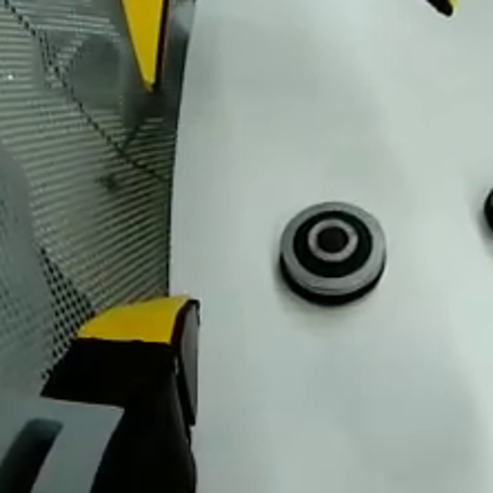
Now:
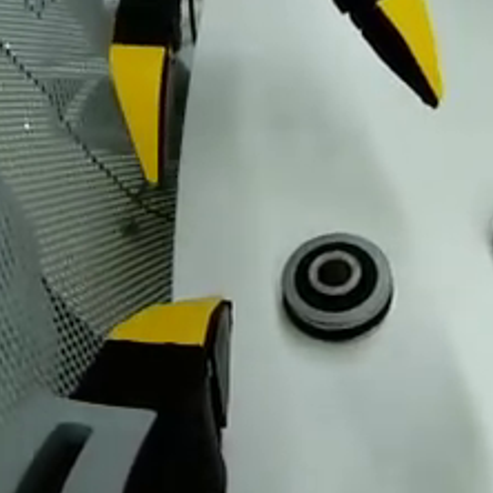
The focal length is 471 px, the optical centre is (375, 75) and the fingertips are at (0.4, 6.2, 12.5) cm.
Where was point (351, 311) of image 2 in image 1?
[346, 277]
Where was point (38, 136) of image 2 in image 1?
[37, 92]
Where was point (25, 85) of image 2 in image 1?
[24, 37]
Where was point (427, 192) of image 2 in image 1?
[421, 165]
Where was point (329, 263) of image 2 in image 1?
[327, 230]
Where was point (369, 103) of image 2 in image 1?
[370, 68]
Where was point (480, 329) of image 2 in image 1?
[468, 302]
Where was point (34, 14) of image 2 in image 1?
out of view
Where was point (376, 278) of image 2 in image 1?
[371, 247]
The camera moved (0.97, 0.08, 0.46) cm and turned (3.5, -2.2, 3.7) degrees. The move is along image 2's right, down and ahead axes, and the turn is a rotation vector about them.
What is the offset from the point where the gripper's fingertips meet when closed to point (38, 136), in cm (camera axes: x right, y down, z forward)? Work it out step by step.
In image 1: (37, 92)
Lens distortion: too large to triangulate
Depth ≈ 17.9 cm
Right of the camera ≈ -15.8 cm
Down from the camera ≈ 2.9 cm
Offset = (right, down, depth) - fingertips = (-15.8, 2.9, 17.9) - (0.4, 6.2, 12.5) = (-16.2, -3.3, 5.4) cm
Between the fingers? no
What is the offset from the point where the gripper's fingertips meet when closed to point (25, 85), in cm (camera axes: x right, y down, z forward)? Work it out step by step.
In image 1: (24, 37)
Lens distortion: too large to triangulate
Depth ≈ 18.1 cm
Right of the camera ≈ -16.8 cm
Down from the camera ≈ 0.5 cm
Offset = (right, down, depth) - fingertips = (-16.8, 0.5, 18.1) - (0.4, 6.2, 12.5) = (-17.2, -5.7, 5.6) cm
Between the fingers? no
